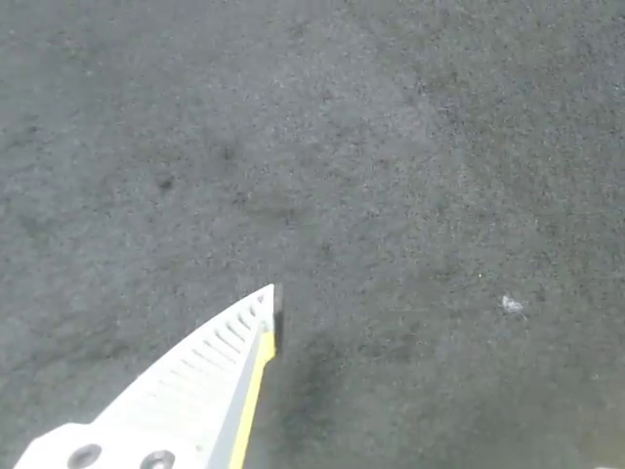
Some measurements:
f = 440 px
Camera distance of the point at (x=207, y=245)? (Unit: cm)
16 cm
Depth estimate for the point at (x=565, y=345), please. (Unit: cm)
17 cm
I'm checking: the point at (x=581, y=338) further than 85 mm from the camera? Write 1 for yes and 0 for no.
1
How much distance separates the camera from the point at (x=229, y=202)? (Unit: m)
0.17 m
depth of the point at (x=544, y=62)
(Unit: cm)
23 cm
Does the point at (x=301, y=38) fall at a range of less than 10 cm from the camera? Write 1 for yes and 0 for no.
0
